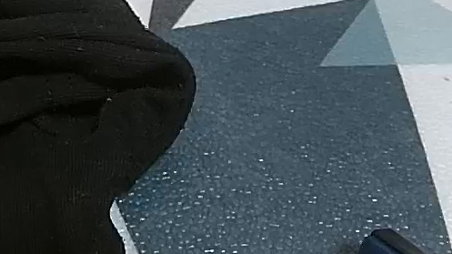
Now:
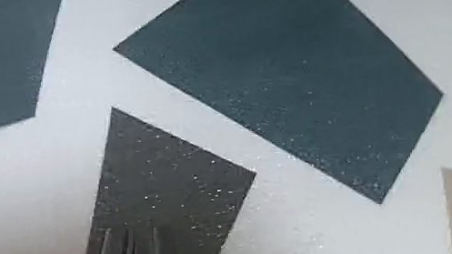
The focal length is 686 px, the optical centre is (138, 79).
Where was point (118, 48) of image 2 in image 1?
out of view
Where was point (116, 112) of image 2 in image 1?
out of view
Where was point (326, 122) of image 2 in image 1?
out of view
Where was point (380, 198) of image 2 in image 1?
out of view
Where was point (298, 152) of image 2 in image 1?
out of view
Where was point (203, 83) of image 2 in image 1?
out of view
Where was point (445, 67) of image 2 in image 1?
out of view
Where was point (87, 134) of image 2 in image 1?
out of view
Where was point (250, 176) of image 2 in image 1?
out of view
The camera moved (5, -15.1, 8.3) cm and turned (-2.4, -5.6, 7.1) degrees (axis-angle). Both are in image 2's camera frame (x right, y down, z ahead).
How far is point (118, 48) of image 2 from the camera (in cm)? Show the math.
In image 1: out of view, so can't triangulate
Depth: about 28.9 cm
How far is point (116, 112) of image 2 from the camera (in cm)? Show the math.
In image 1: out of view, so can't triangulate
Depth: about 26.1 cm
